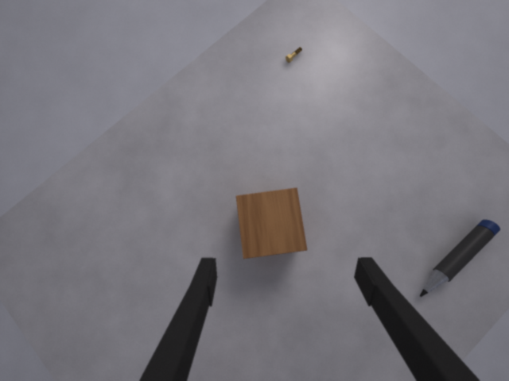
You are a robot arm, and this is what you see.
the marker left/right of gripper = Right
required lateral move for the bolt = Right
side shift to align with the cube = Left by 0.3 inches
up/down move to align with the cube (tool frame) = Up by 0.2 inches
